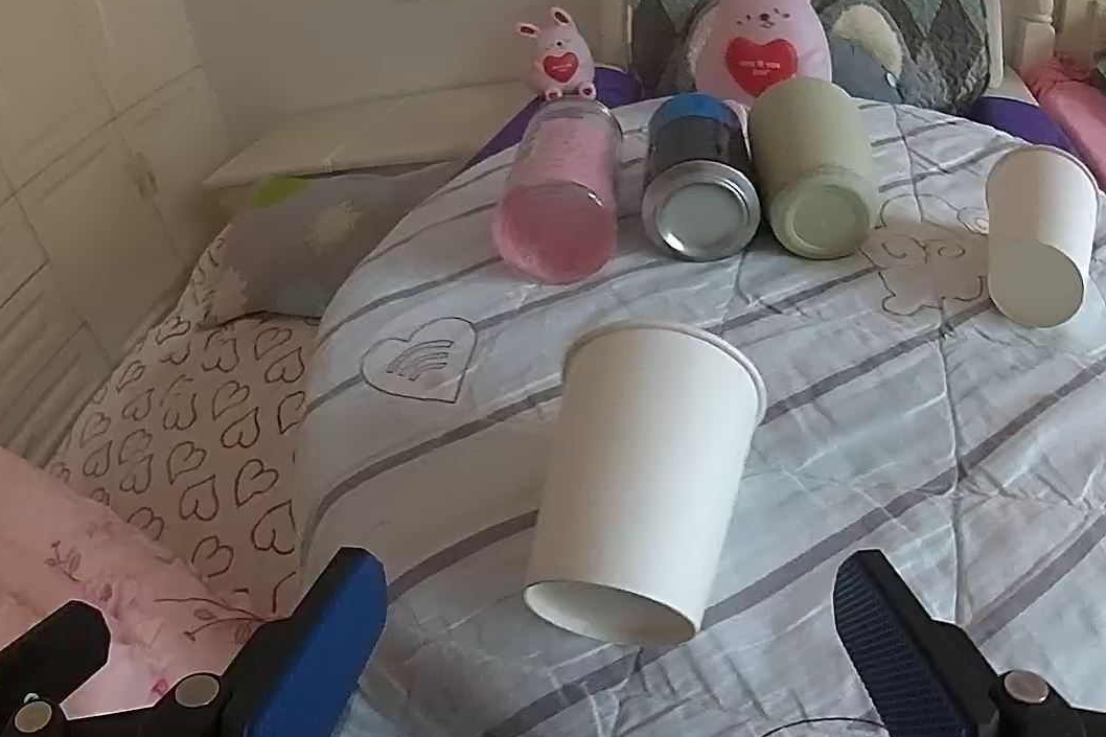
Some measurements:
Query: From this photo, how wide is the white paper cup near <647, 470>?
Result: I'd put it at 5.7 cm.
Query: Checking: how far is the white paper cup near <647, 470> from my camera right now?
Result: It's 17.8 cm away.
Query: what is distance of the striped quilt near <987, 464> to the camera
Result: I'd say 21.8 cm.
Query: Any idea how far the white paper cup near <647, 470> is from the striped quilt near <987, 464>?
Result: About 14.2 cm, straight-line.
